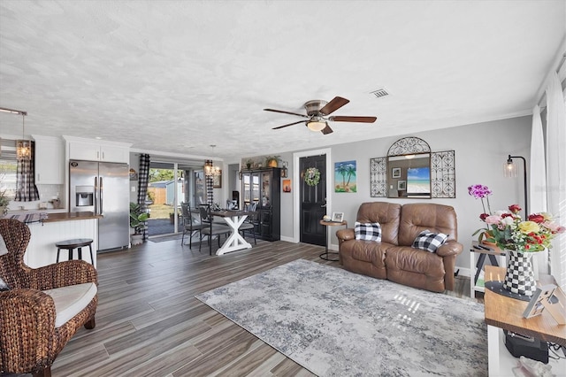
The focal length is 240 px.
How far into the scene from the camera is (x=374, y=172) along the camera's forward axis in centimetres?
473

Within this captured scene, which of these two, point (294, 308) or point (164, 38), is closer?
point (164, 38)

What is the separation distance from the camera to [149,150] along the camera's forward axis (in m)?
6.32

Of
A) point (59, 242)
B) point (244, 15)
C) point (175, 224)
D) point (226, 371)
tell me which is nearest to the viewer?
point (244, 15)

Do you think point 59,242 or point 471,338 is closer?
point 471,338

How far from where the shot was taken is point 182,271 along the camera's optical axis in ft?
13.1

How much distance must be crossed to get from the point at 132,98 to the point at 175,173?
16.0ft

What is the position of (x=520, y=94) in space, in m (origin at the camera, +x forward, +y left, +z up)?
(2.70, -2.70, 1.07)

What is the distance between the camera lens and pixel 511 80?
2352mm

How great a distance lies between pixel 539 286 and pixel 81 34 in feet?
12.5

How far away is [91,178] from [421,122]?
21.2 ft

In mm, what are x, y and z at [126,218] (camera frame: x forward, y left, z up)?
(5496, 3628, -685)

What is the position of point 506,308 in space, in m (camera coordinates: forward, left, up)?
(1.55, -1.46, -0.78)

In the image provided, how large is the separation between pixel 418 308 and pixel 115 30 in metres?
3.80

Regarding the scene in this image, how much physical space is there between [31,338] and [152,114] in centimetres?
269

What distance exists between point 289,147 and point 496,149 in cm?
388

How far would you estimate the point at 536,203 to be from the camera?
2.69 meters

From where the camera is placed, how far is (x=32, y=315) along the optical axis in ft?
5.15

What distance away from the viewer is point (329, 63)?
6.52 feet

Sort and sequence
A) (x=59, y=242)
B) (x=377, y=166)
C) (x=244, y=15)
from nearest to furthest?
1. (x=244, y=15)
2. (x=59, y=242)
3. (x=377, y=166)

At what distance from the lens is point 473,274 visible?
10.1 feet

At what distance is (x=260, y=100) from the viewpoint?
2812 millimetres
